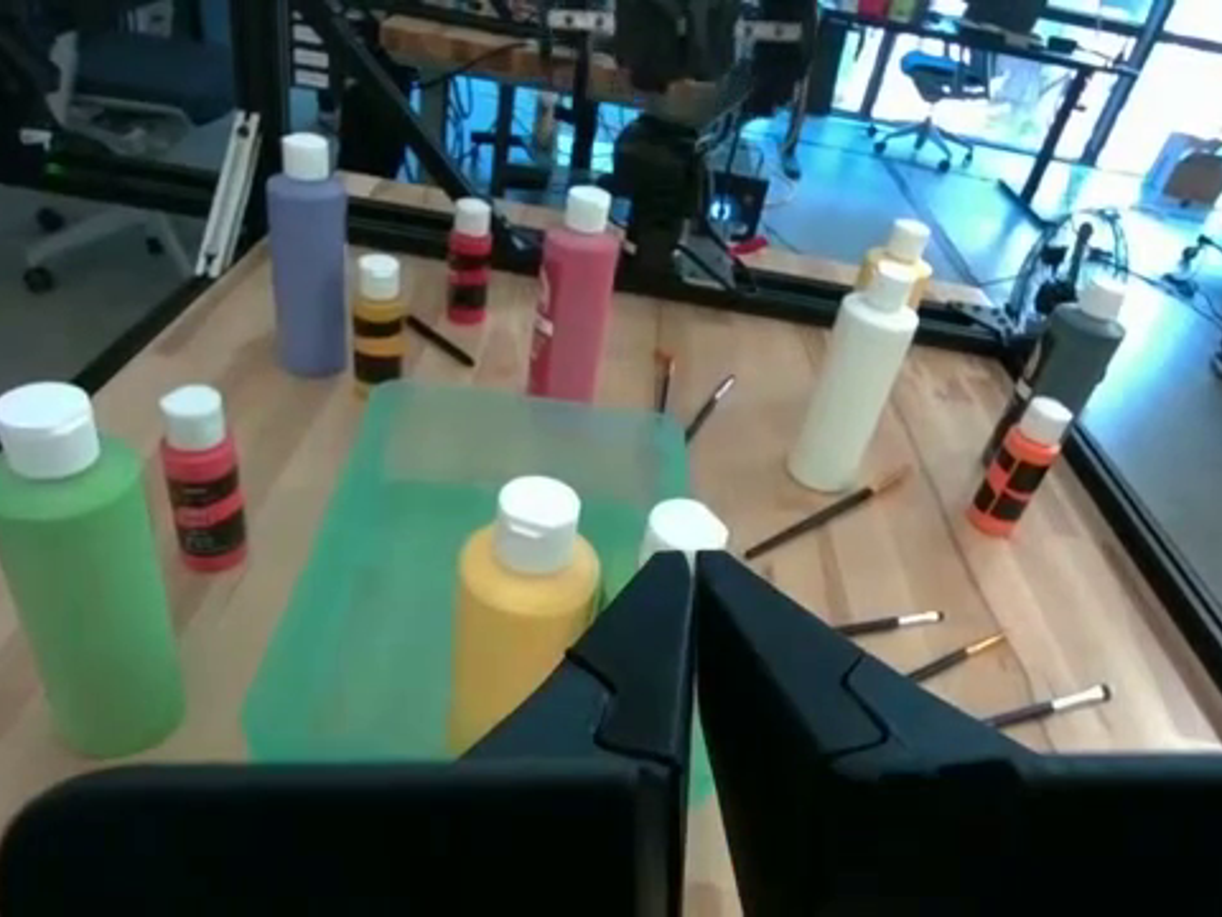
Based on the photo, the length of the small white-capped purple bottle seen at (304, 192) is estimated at 16.4 centimeters.
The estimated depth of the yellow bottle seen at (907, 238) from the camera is 59.6 centimeters.
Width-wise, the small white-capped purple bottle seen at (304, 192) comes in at 4.7 centimeters.
